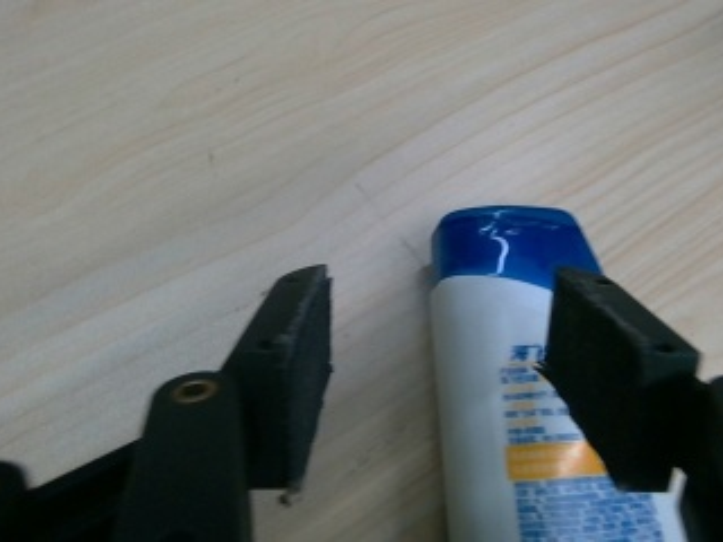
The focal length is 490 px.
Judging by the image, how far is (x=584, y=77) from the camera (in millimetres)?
196

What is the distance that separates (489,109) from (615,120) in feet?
0.17

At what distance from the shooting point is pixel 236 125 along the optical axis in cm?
17.8

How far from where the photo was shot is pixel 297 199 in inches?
6.67

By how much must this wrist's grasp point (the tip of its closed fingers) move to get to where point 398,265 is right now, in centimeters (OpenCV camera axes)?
(-0.6, -0.8, 5.1)

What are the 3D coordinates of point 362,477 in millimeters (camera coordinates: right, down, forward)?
(1, 59, 140)

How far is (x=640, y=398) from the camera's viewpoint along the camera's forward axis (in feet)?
0.22

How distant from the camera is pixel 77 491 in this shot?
0.06m

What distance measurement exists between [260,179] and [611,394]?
0.433 feet

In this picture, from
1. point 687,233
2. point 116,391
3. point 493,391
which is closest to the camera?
point 493,391

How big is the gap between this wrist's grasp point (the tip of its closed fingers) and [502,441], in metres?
0.04

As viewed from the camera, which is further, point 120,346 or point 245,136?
point 245,136

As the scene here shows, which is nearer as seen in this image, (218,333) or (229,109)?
(218,333)

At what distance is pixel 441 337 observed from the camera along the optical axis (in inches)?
5.25

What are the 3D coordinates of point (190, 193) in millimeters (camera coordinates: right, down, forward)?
(-57, -26, 168)

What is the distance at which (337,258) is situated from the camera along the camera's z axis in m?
0.16

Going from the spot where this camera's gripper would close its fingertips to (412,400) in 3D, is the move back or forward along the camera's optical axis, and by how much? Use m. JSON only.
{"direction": "forward", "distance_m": 0.037}

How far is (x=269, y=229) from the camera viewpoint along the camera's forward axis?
0.17 meters

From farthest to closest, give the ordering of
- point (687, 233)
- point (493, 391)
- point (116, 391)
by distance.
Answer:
point (687, 233) → point (116, 391) → point (493, 391)

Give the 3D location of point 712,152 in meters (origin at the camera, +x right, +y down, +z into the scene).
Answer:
(0.142, -0.048, 0.187)

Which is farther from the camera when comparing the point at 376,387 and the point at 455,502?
the point at 376,387

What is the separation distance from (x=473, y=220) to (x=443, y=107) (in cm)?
6.9

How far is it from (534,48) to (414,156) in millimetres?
78

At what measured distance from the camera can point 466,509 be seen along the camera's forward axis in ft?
0.38

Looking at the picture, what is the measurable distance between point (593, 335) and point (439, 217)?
9.5 centimetres

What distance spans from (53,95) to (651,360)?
0.20 m

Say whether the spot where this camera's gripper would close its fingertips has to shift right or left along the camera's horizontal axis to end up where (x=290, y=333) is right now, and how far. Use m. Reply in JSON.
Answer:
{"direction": "left", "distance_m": 0.029}
